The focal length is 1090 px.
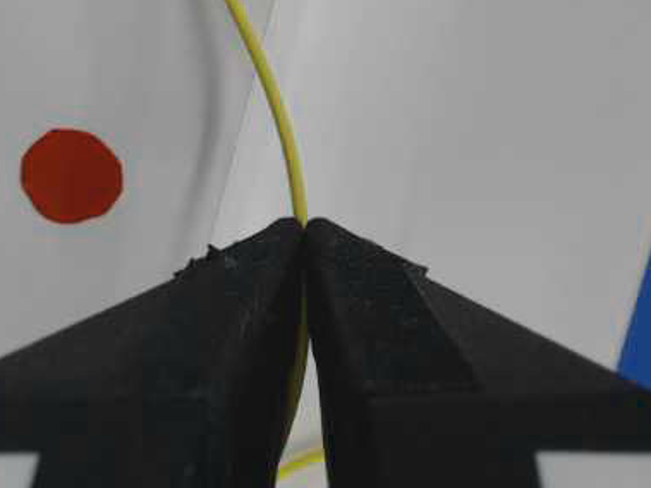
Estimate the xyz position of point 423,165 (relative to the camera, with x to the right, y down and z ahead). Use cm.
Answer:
(2.0, -1.6, 22.1)

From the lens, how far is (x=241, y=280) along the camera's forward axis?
0.118m

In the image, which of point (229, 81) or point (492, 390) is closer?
point (492, 390)

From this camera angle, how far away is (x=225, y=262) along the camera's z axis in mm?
129

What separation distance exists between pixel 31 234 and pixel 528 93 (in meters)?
0.103

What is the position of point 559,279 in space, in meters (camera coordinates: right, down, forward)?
(0.048, 0.007, 0.227)

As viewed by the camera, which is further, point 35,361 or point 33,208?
point 33,208

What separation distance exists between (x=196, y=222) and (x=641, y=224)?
0.318 ft

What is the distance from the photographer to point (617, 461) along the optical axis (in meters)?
0.072

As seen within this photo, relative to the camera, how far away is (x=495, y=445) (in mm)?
73

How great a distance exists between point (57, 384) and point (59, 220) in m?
0.105

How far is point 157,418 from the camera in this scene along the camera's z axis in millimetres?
73

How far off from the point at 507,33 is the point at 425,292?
0.375 ft

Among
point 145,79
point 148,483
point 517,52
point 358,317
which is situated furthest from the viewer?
point 517,52

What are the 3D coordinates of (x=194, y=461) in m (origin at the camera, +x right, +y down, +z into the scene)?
(-0.008, 0.014, 0.071)

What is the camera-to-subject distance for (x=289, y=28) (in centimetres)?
21.0

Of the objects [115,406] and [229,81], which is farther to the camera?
[229,81]

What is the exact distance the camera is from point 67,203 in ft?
0.590

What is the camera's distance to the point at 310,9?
213mm

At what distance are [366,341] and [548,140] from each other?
0.134m

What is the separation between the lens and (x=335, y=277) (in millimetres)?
126

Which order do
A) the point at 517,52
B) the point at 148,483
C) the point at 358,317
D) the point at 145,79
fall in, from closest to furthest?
the point at 148,483
the point at 358,317
the point at 145,79
the point at 517,52

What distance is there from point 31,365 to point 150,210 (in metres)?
0.100
